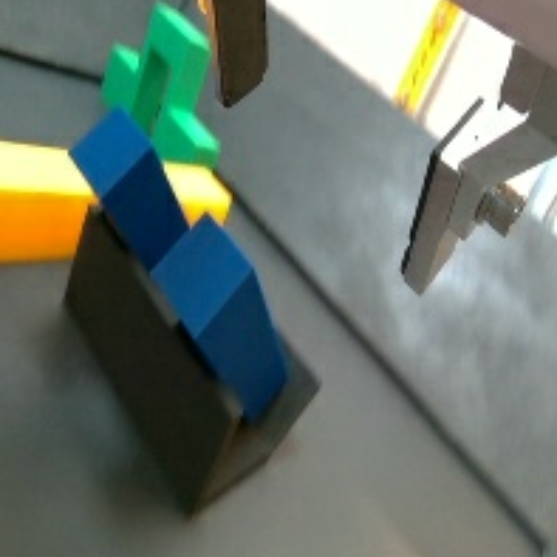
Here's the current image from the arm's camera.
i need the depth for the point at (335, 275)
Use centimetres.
42.6cm.
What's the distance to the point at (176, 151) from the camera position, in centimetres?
41.1cm.
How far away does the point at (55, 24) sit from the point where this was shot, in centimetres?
46.0cm.
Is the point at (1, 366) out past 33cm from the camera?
No.
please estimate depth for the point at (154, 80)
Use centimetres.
45.2cm.
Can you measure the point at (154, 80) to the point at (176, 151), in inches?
3.3in.
